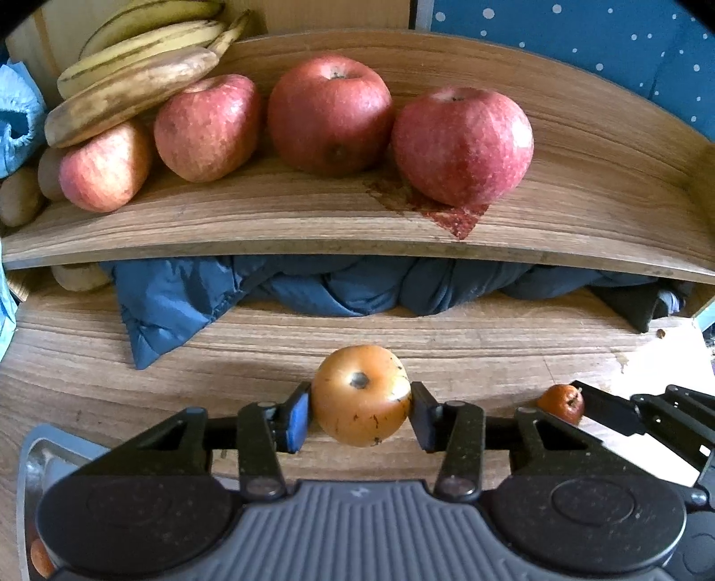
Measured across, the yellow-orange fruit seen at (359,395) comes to 0.038 m.
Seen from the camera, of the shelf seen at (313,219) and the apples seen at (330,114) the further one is the shelf.
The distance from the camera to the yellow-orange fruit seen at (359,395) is 0.118 m.
